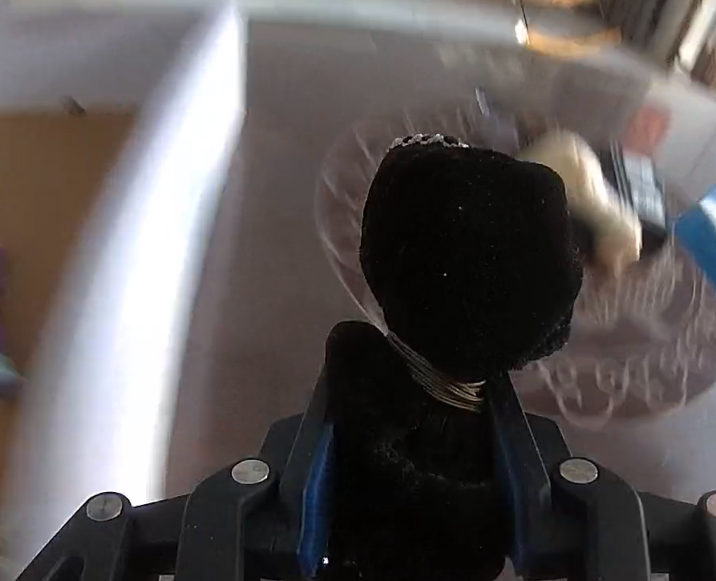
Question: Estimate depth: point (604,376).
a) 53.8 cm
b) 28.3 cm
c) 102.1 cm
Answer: b

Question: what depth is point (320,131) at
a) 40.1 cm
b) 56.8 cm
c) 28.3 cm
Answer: a

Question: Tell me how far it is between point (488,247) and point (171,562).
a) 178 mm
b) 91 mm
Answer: b

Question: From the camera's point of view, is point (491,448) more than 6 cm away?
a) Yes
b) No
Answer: a

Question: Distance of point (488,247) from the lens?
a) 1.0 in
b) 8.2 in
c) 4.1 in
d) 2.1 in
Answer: c

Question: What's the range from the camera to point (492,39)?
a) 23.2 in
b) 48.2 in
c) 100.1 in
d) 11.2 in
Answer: a

